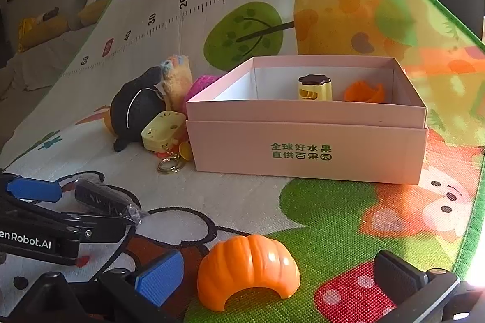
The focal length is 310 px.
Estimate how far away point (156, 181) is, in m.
0.271
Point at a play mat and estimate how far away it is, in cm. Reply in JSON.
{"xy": [354, 215], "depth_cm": 21.3}
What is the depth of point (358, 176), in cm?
24.1
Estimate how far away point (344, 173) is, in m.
0.242
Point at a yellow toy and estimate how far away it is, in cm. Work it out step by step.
Location: (315, 87)
Opposite edges: (298, 87), (331, 87)
Apparent size = 331 - 298 = 33 px
Real size ≈ 4.0 cm
Distance = focal length · real size / apparent size = 310 · 4.0 / 33 = 37.6 cm
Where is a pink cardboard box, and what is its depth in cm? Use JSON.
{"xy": [304, 148], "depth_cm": 23.9}
